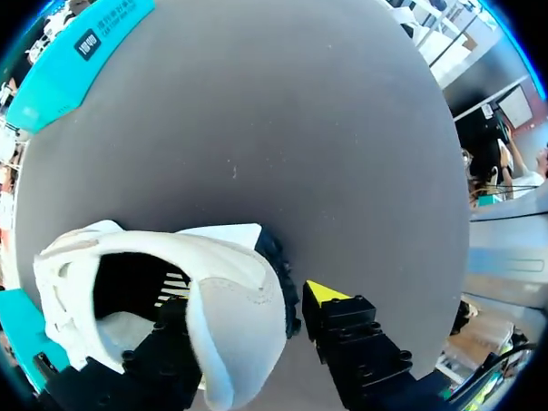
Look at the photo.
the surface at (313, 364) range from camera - 0.144 meters.
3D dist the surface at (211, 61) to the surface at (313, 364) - 0.363 meters.
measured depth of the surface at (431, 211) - 0.173 meters.
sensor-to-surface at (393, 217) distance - 0.168 meters.
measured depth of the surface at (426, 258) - 0.166 meters.
